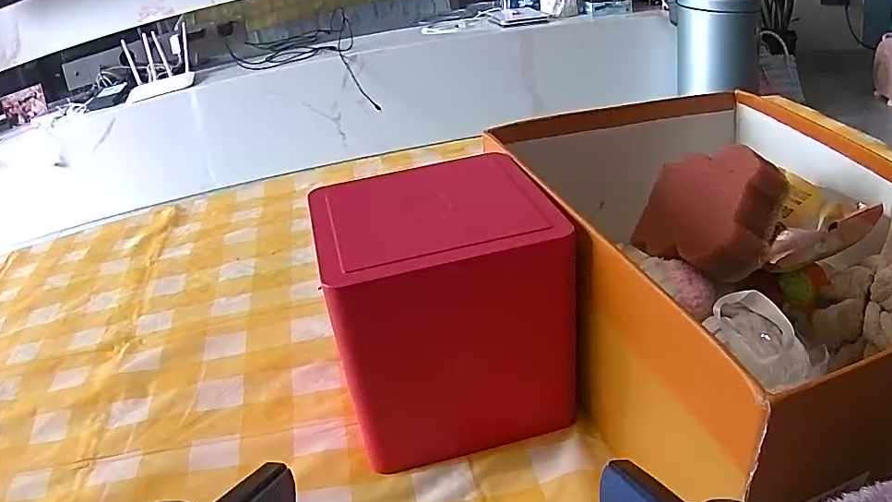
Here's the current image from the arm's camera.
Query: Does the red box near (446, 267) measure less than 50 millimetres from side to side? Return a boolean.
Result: False
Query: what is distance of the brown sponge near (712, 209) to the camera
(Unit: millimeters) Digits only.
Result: 370
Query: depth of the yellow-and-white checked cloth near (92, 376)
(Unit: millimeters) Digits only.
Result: 461
